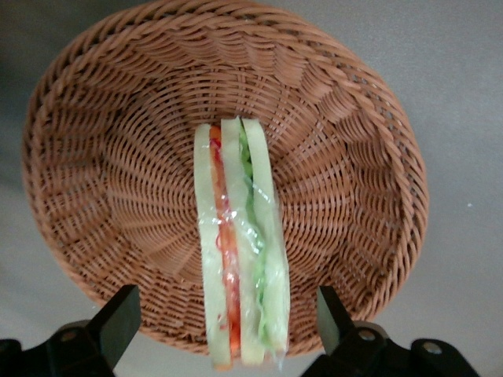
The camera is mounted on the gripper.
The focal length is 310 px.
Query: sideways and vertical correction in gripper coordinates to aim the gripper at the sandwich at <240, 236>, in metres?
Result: 0.004 metres to the right / 0.023 metres up.
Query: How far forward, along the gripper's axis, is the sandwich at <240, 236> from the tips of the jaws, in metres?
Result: 0.022 metres.
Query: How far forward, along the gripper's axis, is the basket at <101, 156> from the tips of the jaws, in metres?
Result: 0.109 metres.
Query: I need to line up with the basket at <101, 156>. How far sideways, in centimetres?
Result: 11.7 centimetres to the left.
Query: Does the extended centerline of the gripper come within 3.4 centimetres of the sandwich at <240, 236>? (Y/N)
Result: Y.
